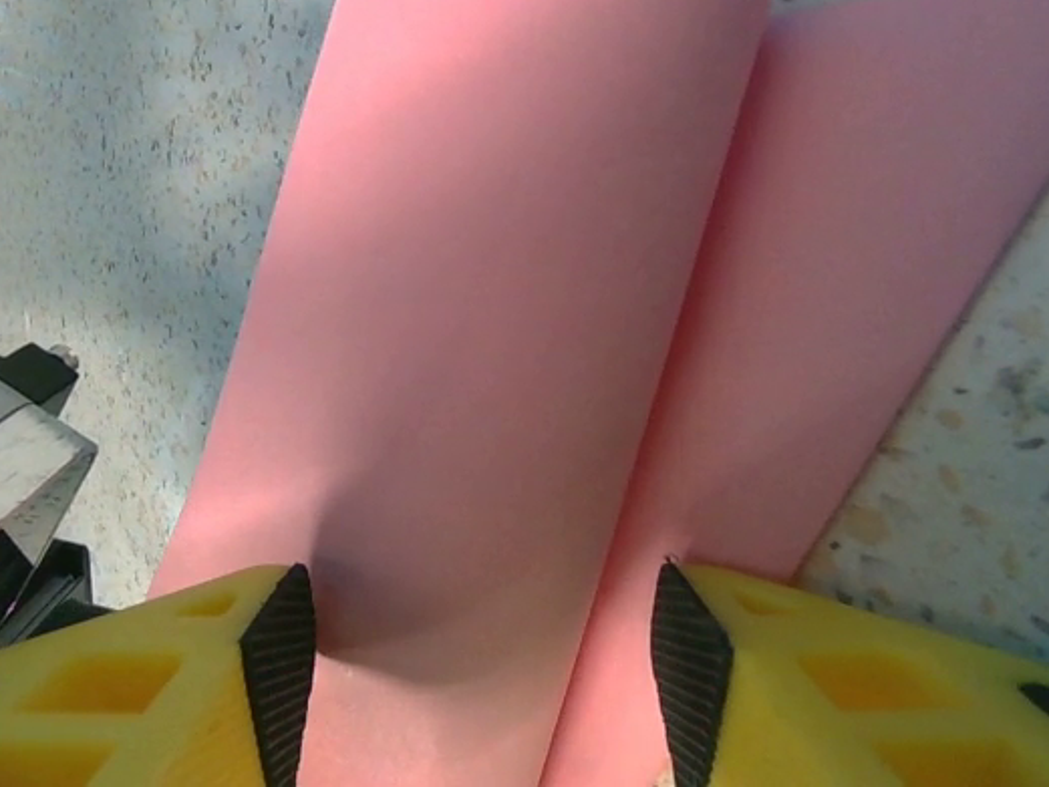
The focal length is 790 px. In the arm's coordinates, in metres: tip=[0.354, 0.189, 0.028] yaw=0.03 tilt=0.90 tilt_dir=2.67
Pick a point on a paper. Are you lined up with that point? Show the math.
Paper: at (530, 91)
Where the gripper would land, going straight down: (483, 604)
Offset right in the picture ≈ 0.011 m
Offset up in the picture ≈ 0.058 m
Picture right, in the arm's axes = (cos(yaw), sin(yaw)) = (cos(0.03), sin(0.03)) = (1.000, 0.030)
Picture up, in the arm's axes = (-sin(yaw), cos(yaw)) = (-0.030, 1.000)
Move = offset right · picture right + offset up · picture up = 0.011 · (1.000, 0.030) + 0.058 · (-0.030, 1.000) = (0.009, 0.058) m
Target = tip + move = (0.354, 0.189) + (0.009, 0.058) = (0.363, 0.247) m
Length of the move = √(0.009² + 0.058²) = 0.059 m
Lined up (within 0.02 m)? 0.059 ≥ 0.02, so no
